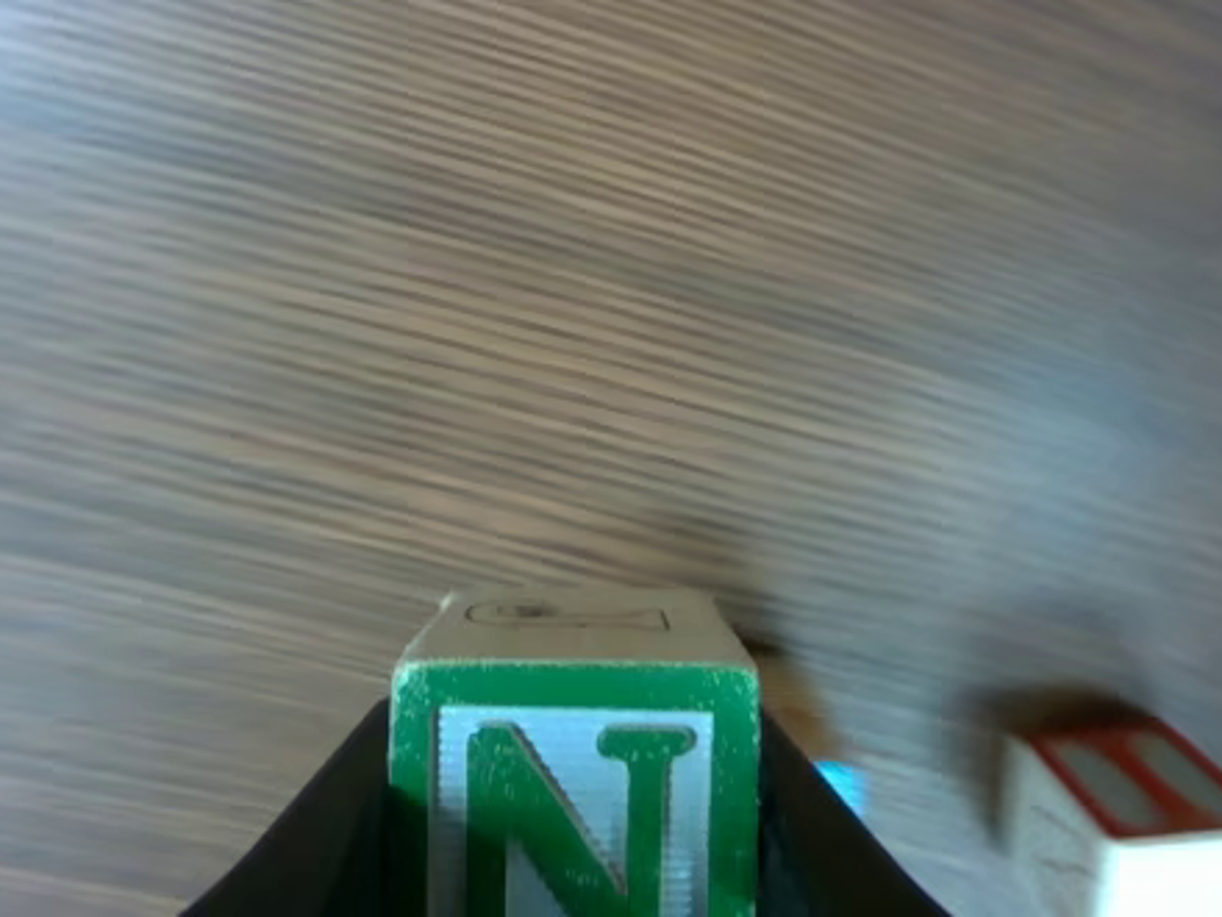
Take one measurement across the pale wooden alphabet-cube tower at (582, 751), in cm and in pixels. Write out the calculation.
True span ~ 3.0 cm
Edges: (390, 751), (756, 751)
Span in pixels = 756 - 390 = 366 px
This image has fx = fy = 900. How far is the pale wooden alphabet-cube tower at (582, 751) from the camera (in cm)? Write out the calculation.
Depth = focal length * true span / span in pixels = 900 * 3.0 / 366 = 7.4 cm
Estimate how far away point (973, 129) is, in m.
0.138
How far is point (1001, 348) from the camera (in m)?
0.148
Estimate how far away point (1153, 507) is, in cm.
15.8
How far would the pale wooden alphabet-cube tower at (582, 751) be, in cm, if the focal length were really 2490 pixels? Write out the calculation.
Depth = focal length * true span / span in pixels = 2490 * 3.0 / 366 = 20.4 cm
